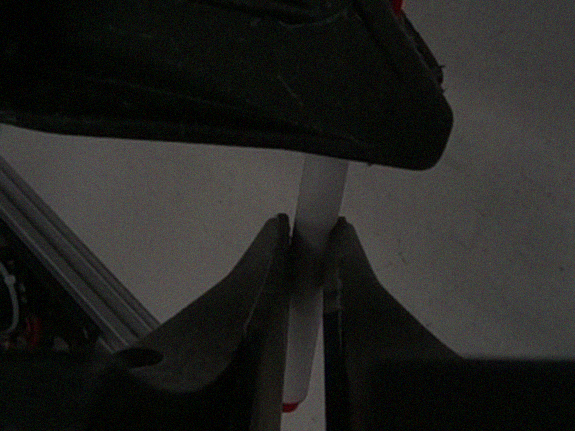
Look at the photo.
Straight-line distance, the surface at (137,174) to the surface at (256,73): 33.5 cm.
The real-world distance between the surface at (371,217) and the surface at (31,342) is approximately 34.7 cm.
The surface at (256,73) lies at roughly 10.4 cm from the camera.
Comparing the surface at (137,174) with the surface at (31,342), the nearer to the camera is the surface at (137,174).
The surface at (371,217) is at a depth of 31.4 cm.
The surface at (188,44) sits 10.1 cm from the camera.
